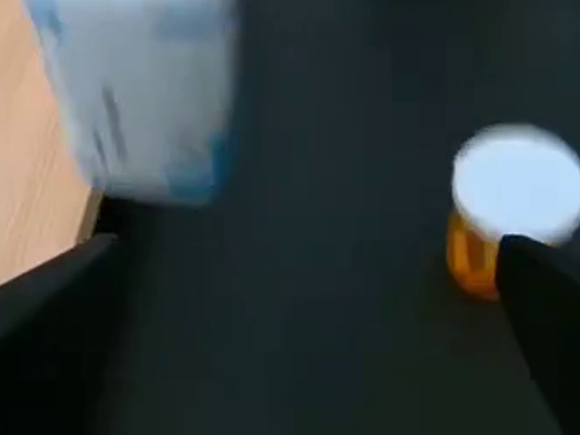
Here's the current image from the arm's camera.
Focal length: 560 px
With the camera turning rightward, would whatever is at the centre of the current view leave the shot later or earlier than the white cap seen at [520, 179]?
Earlier.
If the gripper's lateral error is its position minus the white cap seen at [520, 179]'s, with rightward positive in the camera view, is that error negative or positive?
Negative.
